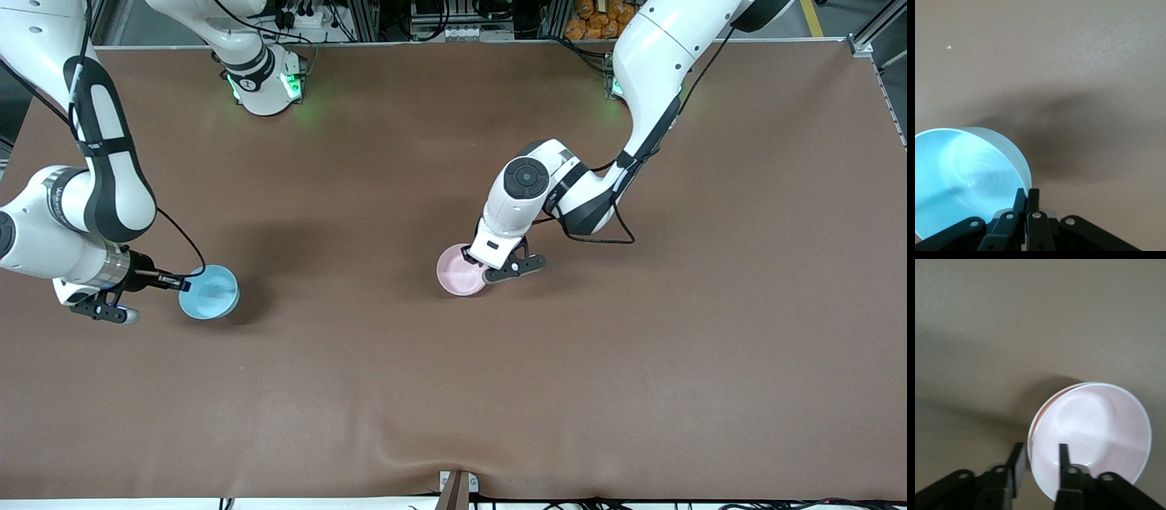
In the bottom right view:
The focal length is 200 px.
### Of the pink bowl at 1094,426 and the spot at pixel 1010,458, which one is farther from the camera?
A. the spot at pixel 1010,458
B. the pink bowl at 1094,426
B

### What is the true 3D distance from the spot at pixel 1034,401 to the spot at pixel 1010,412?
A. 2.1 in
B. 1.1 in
B

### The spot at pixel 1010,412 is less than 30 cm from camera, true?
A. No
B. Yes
B

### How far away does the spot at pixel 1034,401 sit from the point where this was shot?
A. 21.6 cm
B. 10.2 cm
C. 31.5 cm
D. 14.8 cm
A

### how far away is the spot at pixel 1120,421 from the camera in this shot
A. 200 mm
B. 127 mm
A

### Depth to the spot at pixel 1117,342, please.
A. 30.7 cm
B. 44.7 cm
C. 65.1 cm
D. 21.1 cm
D

